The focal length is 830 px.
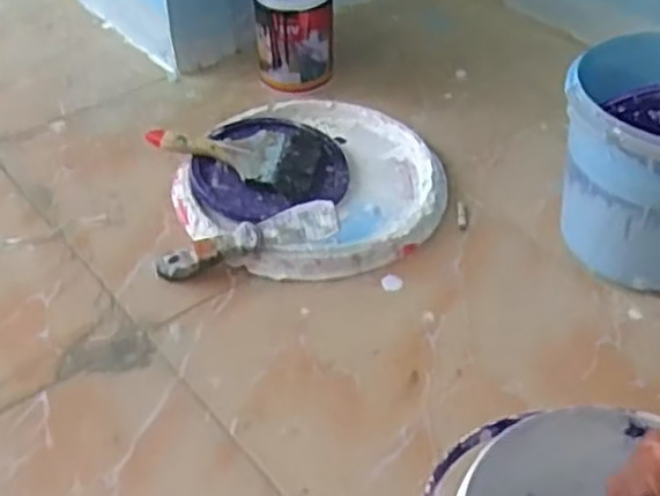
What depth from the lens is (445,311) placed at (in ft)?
2.73

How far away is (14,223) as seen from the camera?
0.92m

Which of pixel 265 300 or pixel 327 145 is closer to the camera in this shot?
pixel 265 300

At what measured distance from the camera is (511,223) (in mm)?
927

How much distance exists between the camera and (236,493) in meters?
0.68

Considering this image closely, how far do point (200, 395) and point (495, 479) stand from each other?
0.31 m

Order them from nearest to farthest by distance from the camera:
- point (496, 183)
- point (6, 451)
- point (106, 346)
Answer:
point (6, 451) → point (106, 346) → point (496, 183)

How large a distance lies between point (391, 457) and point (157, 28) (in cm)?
71.0

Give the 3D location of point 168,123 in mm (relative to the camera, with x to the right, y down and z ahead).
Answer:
(-205, -158, 1044)

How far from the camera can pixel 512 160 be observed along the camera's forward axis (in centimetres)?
100.7

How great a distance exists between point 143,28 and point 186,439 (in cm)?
68.4

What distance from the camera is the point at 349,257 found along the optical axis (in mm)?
859

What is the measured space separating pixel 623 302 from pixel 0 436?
23.76 inches

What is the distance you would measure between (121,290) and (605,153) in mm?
492

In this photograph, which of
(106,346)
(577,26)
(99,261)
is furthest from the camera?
(577,26)

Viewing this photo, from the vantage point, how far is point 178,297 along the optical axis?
33.11 inches

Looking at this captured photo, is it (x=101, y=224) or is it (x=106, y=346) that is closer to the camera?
(x=106, y=346)

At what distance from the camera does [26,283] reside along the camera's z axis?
0.85 metres

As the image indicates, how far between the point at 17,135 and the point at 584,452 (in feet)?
2.67

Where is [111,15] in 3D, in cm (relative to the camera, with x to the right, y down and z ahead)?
(-33.1, -35.2, 125.0)

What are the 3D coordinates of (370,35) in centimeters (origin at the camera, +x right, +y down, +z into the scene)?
(6.4, -33.4, 129.2)

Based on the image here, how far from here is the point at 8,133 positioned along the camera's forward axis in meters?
1.06

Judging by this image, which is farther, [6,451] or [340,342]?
[340,342]
